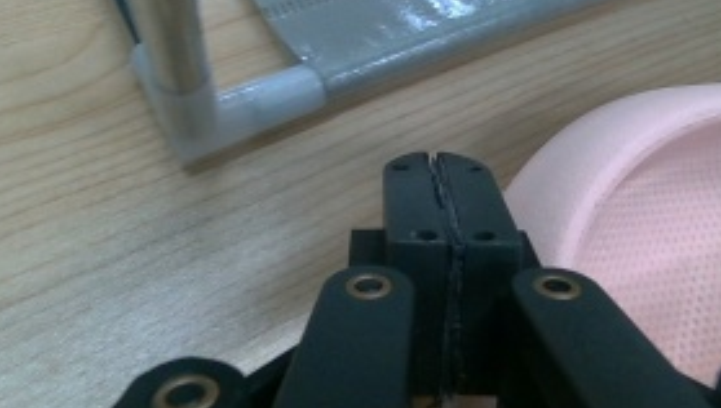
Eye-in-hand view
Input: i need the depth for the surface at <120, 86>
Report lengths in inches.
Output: 5.1 inches
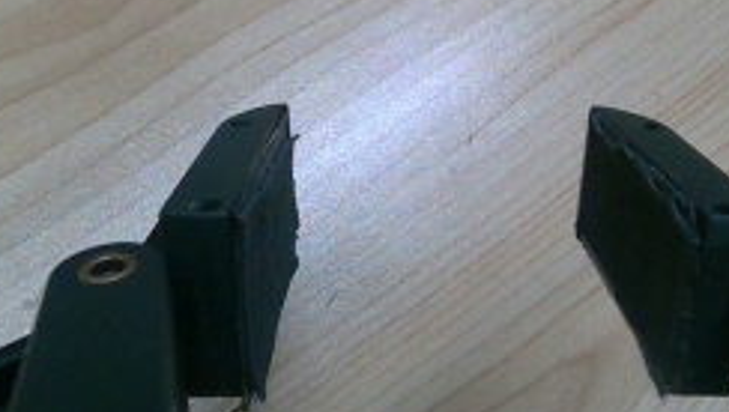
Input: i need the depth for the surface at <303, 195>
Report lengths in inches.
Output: 5.5 inches
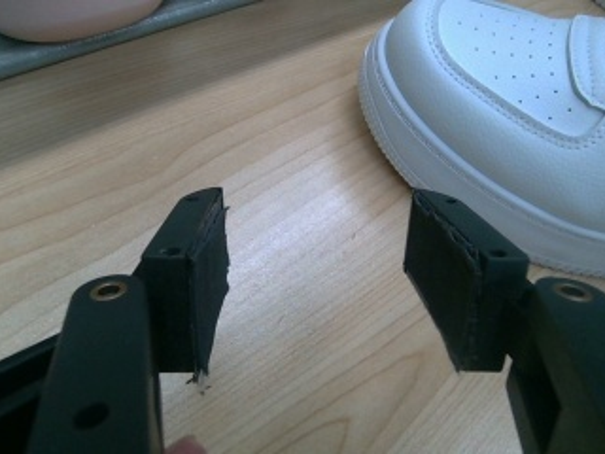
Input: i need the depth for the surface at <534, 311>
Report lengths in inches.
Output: 2.8 inches
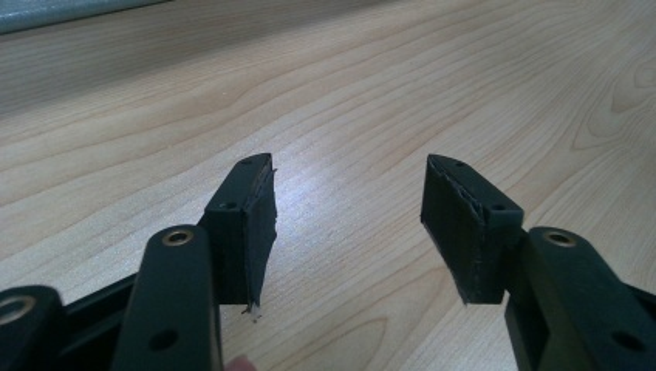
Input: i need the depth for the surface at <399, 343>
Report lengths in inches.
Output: 5.4 inches
